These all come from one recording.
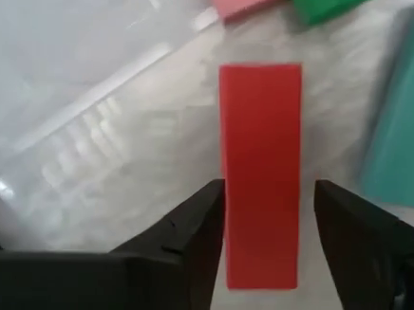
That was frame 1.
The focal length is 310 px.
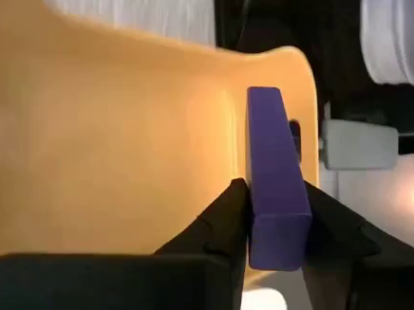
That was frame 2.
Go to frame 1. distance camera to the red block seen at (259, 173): 111 millimetres
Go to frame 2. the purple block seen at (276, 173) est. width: 16 millimetres
